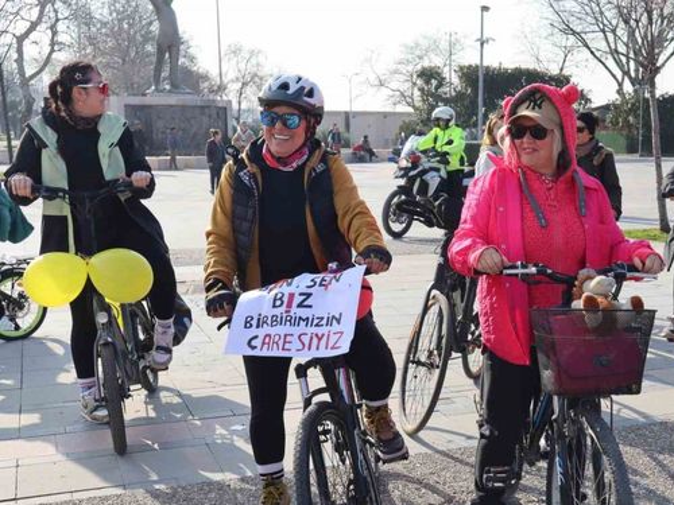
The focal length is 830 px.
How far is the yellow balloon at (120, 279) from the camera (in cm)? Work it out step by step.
Edge pixels: (88, 275), (153, 275)
Real span ~ 34.0 cm
Span in pixels = 153 - 88 = 65 px
Depth = focal length * real span / span in pixels = 830 * 34.0 / 65 = 434.2 cm
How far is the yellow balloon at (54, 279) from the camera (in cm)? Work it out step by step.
Edge pixels: (21, 279), (87, 279)
Real span ~ 33.2 cm
Span in pixels = 87 - 21 = 66 px
Depth = focal length * real span / span in pixels = 830 * 33.2 / 66 = 417.5 cm
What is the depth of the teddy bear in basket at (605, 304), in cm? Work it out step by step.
Edge pixels: (571, 304), (644, 304)
Real span ~ 24.8 cm
Span in pixels = 644 - 571 = 73 px
Depth = focal length * real span / span in pixels = 830 * 24.8 / 73 = 282.0 cm
